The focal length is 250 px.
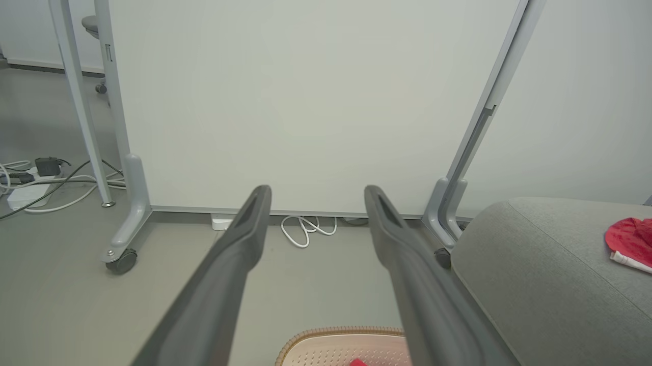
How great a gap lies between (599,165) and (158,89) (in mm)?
1527

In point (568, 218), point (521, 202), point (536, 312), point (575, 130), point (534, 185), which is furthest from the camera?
point (534, 185)

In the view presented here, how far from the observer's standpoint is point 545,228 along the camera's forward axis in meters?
0.472

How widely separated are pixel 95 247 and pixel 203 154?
0.395 meters

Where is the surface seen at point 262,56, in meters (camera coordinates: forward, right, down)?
(0.587, -0.154, -0.284)

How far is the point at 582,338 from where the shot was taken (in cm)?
35.3

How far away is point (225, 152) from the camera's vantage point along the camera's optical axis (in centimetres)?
68.8

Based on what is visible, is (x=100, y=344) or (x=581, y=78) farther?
(x=581, y=78)

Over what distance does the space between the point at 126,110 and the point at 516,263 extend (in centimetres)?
93.7

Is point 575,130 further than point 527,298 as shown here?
Yes

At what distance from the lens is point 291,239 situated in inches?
31.79

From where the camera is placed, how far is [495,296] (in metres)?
0.513

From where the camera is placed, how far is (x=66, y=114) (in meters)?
1.355

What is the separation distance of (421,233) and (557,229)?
1.608 ft

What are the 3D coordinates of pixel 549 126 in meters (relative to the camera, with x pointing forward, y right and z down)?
(0.809, 0.743, -0.166)

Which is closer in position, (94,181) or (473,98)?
(473,98)

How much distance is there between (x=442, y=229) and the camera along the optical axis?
2.892 feet

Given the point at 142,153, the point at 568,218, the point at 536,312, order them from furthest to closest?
the point at 142,153
the point at 568,218
the point at 536,312

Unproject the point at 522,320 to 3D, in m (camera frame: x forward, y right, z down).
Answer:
(0.451, 0.366, 0.273)

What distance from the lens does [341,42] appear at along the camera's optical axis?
60.0cm

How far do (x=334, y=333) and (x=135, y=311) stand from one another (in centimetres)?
45.4

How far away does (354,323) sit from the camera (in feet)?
1.948

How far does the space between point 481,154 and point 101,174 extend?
1.251 metres
